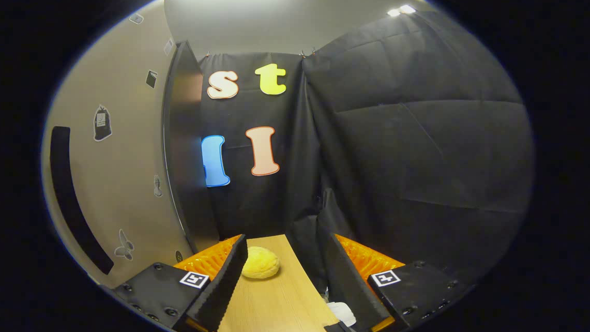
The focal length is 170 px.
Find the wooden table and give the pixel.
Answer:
(281, 308)

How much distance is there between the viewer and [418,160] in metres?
0.43

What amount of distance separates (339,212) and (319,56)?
1.03 metres

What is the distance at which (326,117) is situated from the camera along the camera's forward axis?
2.677ft

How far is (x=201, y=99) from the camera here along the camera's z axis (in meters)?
0.76

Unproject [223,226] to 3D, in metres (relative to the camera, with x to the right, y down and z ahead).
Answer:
(-0.401, 0.392, 0.823)

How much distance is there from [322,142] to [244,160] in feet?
1.42

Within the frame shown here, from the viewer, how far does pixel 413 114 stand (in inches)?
16.76

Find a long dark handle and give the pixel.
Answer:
[71,200]

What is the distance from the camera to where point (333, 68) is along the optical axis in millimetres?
701

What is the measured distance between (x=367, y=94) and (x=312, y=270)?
1.11 metres

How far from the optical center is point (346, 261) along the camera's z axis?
9.1cm

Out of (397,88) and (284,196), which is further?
(284,196)

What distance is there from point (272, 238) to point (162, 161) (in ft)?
2.25

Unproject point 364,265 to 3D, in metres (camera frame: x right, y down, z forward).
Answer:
(0.047, 0.074, 0.084)

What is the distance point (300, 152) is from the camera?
933 millimetres

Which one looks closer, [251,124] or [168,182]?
[168,182]

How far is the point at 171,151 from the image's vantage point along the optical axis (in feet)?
0.97

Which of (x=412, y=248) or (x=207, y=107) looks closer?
(x=412, y=248)
